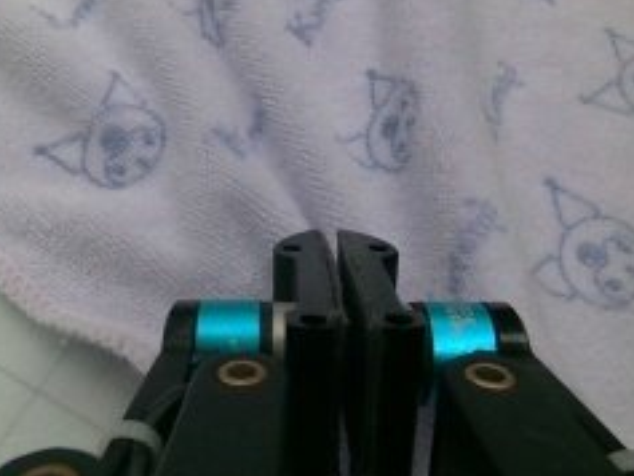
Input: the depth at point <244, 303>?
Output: approx. 0.086 m
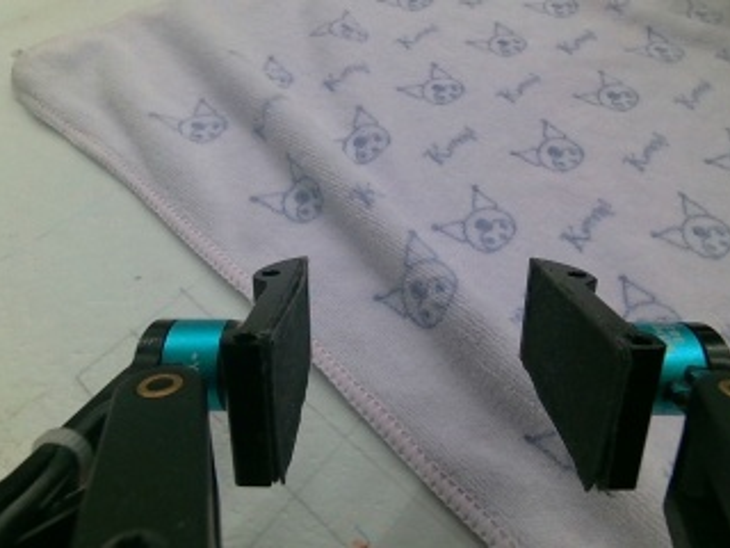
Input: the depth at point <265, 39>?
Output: approx. 0.249 m
